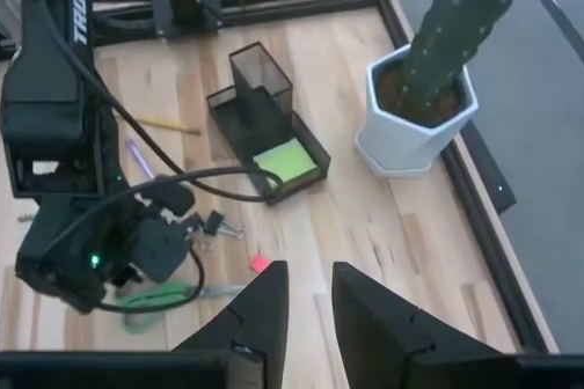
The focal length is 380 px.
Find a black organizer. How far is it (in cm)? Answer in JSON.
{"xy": [258, 122], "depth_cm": 59.7}
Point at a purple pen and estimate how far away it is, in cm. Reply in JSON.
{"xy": [132, 148], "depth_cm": 60.2}
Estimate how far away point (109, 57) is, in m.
0.69
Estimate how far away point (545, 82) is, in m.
1.75
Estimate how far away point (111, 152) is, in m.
0.32
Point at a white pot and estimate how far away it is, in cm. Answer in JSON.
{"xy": [398, 145], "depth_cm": 49.1}
